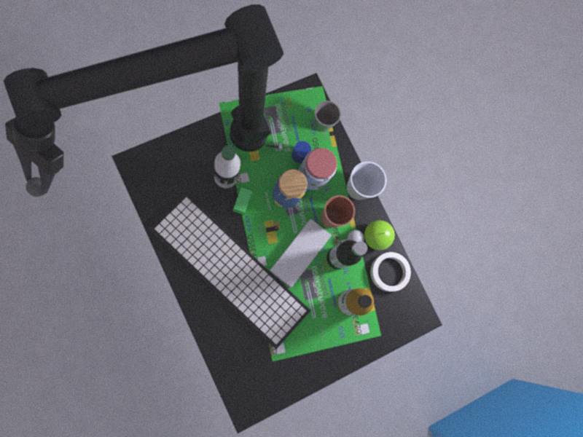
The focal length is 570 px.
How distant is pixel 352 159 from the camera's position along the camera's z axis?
1.522 metres

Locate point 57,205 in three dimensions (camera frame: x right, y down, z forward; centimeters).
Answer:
(-93.7, -5.1, 227.2)

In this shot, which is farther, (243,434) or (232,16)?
(243,434)

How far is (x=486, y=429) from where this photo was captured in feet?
6.691

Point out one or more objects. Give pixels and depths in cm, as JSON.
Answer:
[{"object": "cylinder", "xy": [300, 151], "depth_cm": 144.3}, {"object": "cup", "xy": [337, 212], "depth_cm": 148.4}, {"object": "jar", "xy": [318, 167], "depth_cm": 137.1}]

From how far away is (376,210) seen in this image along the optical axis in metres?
1.508

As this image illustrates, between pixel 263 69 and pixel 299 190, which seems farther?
pixel 299 190

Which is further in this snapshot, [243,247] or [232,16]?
[243,247]

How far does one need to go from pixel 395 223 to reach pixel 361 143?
38.6 cm

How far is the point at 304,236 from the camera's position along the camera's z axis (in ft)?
4.732

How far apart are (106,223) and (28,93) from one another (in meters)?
1.350

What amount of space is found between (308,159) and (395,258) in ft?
1.160

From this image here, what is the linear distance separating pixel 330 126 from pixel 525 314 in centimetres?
152.2

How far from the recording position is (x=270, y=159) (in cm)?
149.0

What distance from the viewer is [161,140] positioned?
4.786ft

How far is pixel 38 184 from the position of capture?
4.016 feet

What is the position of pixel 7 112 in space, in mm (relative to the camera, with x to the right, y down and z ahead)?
(-1156, -432, 2305)

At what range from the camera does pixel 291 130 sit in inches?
59.48
